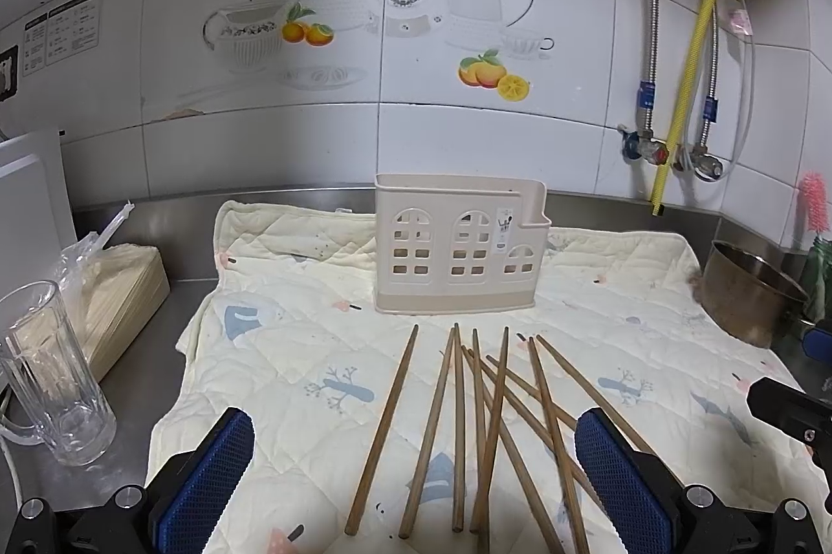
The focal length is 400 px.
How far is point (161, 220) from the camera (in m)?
0.455
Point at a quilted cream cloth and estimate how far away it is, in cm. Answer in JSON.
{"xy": [314, 367], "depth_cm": 35.0}
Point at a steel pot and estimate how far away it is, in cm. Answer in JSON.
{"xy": [748, 293], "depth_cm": 38.5}
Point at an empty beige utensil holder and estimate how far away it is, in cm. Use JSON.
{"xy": [460, 244], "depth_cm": 40.6}
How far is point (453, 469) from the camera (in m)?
0.262
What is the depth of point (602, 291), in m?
0.516
